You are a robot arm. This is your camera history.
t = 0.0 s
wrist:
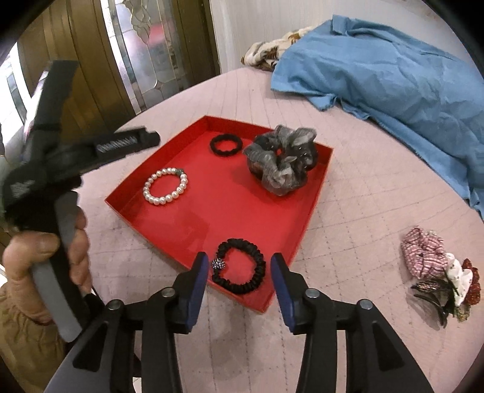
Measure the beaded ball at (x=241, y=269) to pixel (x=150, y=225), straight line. 12.7 cm
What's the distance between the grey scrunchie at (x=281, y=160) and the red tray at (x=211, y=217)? 10.6 cm
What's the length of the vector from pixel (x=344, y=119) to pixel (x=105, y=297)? 56.7 cm
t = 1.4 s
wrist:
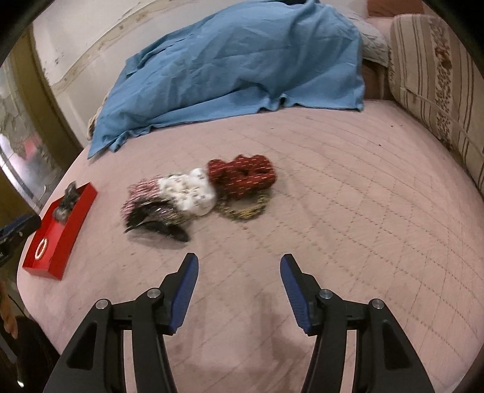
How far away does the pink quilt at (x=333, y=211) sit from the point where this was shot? 19.2 cm
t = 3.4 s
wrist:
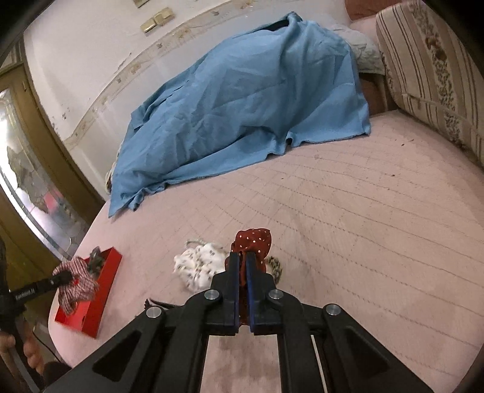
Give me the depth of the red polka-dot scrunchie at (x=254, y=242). 13.6 cm
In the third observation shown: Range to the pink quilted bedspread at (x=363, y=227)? 19.9 cm
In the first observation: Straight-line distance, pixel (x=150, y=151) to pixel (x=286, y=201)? 26.7 cm
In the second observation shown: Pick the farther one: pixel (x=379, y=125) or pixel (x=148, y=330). Pixel (x=379, y=125)
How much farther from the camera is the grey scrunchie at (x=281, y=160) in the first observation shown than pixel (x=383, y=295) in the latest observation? 8.1 cm
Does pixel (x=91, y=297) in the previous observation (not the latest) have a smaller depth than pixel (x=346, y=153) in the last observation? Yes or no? Yes
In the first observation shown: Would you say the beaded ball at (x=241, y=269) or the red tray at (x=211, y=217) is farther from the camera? The red tray
